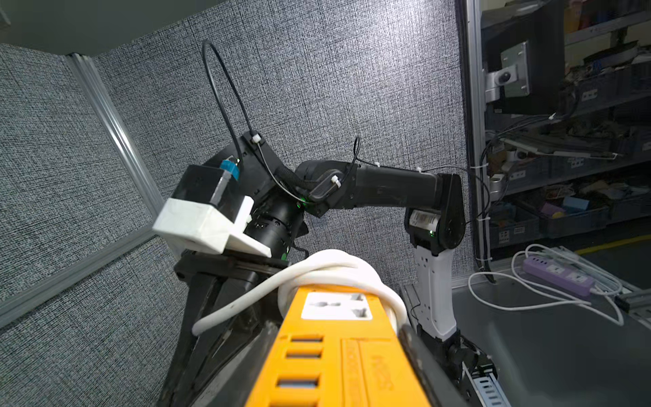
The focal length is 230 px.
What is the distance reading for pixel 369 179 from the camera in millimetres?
325

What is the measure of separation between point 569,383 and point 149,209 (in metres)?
1.162

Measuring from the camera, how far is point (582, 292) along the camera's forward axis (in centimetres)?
62.7

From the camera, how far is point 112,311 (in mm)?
580

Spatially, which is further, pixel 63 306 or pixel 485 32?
pixel 485 32

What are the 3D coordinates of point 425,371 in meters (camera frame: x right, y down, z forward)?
(0.026, 0.042, 0.063)

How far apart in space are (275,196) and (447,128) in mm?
611

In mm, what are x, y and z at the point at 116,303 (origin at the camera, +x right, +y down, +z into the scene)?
(-566, 232, 594)

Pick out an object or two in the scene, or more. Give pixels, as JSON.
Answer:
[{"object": "white cord", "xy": [328, 268]}]

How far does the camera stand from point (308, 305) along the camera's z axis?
0.094 metres

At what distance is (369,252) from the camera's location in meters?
0.805

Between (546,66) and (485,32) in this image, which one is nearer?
(546,66)

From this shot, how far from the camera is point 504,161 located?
0.705 meters

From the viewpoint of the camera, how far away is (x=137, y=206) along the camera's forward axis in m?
0.695

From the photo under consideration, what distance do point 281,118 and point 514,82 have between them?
62.7 cm

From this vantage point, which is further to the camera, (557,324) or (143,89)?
(143,89)

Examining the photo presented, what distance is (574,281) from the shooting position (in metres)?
0.644

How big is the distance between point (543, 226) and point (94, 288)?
8.811ft
